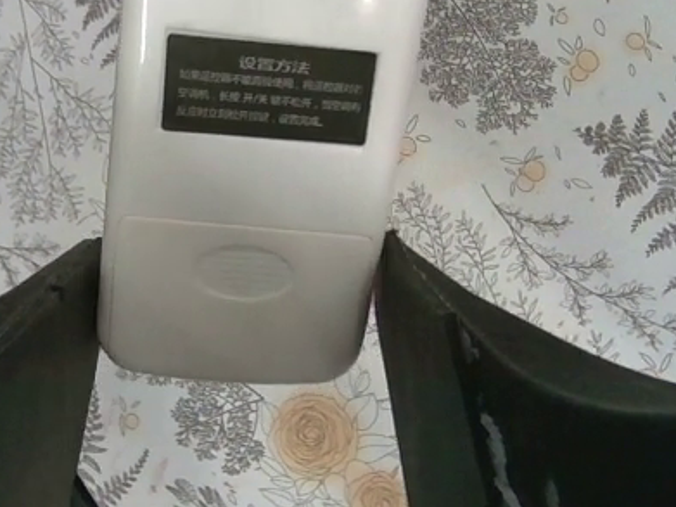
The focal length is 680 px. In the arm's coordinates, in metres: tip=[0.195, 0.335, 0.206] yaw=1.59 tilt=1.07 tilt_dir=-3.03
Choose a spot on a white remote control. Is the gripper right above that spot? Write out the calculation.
White remote control: pixel (272, 23)
Going straight down, the gripper lands at: (241, 255)
Offset right in the picture ≈ 0.014 m
Offset up in the picture ≈ 0.036 m
Picture right, in the arm's axes = (cos(yaw), sin(yaw)) = (cos(1.59), sin(1.59)) = (-0.019, 1.000)
Picture up, in the arm's axes = (-sin(yaw), cos(yaw)) = (-1.000, -0.019)
Move = offset right × picture right + offset up × picture up = 0.014 × (-0.019, 1.000) + 0.036 × (-1.000, -0.019) = (-0.036, 0.013) m
New position = tip + move = (0.195, 0.335) + (-0.036, 0.013) = (0.159, 0.348) m
Distance to move = √((-0.036)² + 0.013²) = 0.038 m
Lined up (within 0.02 m)? 0.038 ≥ 0.02, so no
